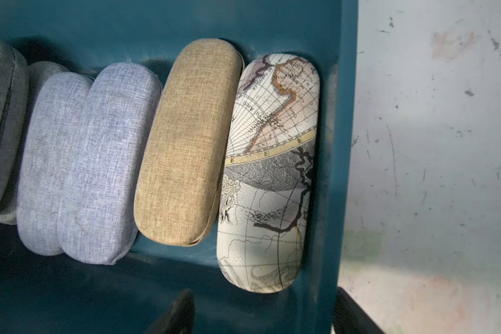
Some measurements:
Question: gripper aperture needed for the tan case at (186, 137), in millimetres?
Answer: 62mm

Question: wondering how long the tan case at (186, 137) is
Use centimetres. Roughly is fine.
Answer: 15cm

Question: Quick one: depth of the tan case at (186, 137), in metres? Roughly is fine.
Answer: 0.14m

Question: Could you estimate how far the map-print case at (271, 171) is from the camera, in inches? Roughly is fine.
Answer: 5in

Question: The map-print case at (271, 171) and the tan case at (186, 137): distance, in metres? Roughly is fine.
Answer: 0.07m

